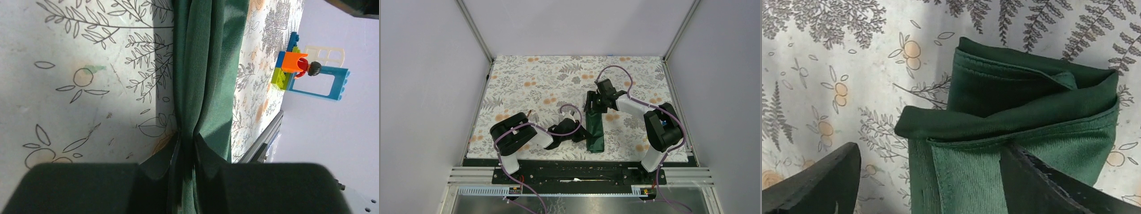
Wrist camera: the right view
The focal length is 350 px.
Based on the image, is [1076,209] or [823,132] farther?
[823,132]

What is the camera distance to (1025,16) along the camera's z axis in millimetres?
160

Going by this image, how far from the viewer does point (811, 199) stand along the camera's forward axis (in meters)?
0.090

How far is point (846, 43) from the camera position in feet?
0.670

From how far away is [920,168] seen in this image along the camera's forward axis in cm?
18.3

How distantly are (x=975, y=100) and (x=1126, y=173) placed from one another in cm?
7.9

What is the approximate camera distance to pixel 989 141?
16.3 centimetres

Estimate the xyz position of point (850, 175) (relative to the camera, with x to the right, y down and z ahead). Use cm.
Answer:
(-3.9, 2.6, 13.0)

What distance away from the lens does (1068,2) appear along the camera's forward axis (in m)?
0.152

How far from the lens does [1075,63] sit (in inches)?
6.29

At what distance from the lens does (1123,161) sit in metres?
0.168

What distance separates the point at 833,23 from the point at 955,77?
84mm

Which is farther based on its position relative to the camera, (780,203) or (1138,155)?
(1138,155)

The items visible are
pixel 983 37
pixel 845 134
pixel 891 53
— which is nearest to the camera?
pixel 983 37

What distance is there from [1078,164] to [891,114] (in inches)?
4.29

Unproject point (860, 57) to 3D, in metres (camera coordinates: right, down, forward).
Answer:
(-0.055, -0.030, 0.204)

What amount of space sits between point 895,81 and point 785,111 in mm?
104

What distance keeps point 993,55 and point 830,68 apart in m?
0.109

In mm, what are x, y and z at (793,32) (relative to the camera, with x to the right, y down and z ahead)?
(-102, -48, 218)

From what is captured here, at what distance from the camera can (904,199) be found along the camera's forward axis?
9.17 inches

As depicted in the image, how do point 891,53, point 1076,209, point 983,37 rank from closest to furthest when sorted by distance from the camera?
point 1076,209 < point 983,37 < point 891,53

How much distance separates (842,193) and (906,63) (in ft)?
0.307

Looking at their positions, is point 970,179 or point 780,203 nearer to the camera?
point 780,203
